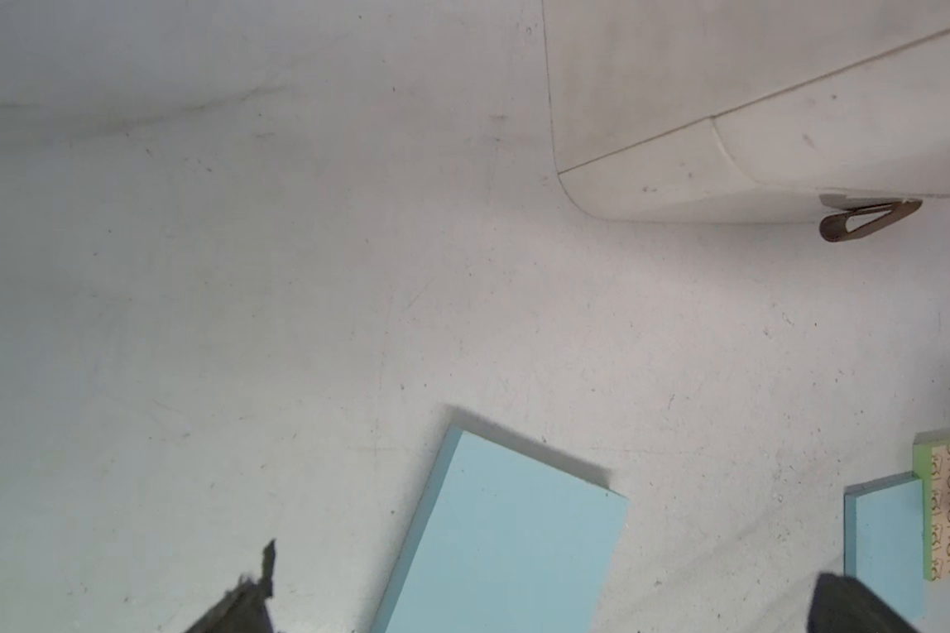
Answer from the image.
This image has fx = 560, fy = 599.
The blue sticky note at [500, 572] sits 4.1 inches from the gripper's fingertips.
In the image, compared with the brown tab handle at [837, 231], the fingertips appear lower.
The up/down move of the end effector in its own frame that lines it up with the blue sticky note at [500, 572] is 3.1 inches down.
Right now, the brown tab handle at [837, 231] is 9.3 inches from the gripper tips.
